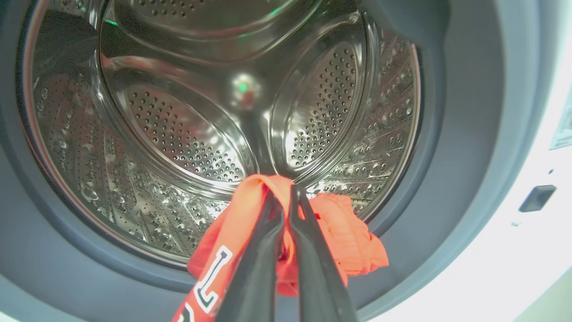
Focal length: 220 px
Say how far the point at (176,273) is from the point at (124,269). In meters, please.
~0.053 m
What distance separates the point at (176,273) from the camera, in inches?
Roughly 9.7 in from the viewpoint.
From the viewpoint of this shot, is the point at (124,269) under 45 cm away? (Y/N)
Y
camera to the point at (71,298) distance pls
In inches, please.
About 6.6 in.
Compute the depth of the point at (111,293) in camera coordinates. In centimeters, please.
Approximately 19.8 cm.
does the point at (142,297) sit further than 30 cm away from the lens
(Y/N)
N
